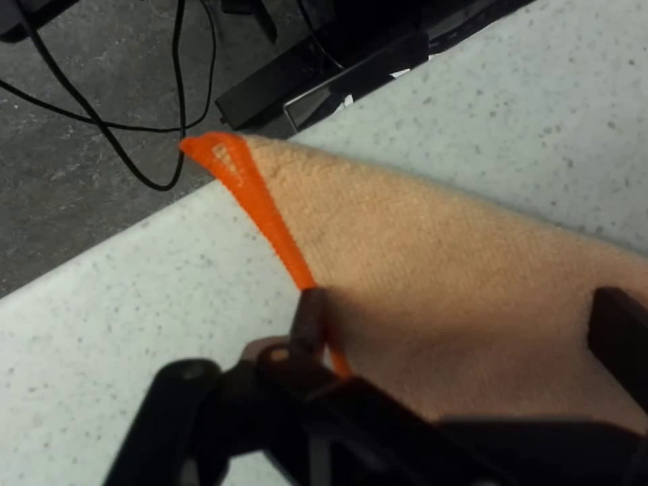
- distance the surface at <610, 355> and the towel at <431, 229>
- 0.065 metres.
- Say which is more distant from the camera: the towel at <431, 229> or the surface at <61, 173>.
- The surface at <61, 173>.
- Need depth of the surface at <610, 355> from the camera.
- 0.142 metres.
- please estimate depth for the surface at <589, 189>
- 0.154 metres.
